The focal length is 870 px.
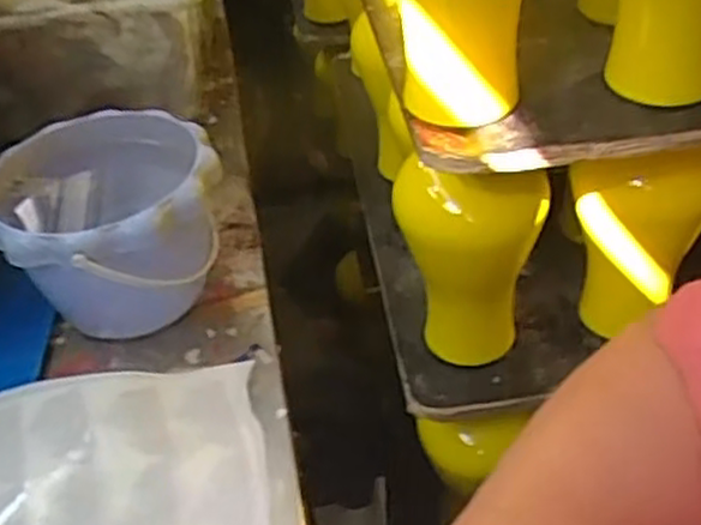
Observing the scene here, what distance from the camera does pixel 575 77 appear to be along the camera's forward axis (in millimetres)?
560

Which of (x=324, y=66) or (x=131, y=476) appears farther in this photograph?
(x=324, y=66)

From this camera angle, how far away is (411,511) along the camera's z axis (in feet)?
3.997

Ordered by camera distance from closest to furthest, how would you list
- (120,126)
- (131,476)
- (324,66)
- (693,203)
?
(131,476)
(693,203)
(120,126)
(324,66)

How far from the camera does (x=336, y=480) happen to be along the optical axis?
117.9 cm

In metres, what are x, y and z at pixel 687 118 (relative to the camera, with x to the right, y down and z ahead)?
(0.197, -0.085, 0.503)

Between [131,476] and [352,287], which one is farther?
[352,287]

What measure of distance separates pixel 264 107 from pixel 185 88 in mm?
551

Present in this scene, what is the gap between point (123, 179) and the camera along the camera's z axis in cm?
66.1

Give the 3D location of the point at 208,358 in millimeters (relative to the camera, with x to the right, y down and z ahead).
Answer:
(-99, 67, 609)

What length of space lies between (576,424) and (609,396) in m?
0.020

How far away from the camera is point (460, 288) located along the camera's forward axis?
2.022 feet

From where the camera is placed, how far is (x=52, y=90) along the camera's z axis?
0.820m

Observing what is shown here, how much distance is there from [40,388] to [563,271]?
1.436 feet

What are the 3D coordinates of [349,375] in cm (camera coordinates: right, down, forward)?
(-0.1, 14.7, 112.7)

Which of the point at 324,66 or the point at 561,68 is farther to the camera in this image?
the point at 324,66

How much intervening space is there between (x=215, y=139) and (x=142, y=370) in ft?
1.023

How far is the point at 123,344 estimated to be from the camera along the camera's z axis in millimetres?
629

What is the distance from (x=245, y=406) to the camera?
1.865 feet

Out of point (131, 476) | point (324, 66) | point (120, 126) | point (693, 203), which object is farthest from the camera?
point (324, 66)

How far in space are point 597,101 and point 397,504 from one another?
2.694 feet

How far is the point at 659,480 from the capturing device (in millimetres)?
323

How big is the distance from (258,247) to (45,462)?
238 mm
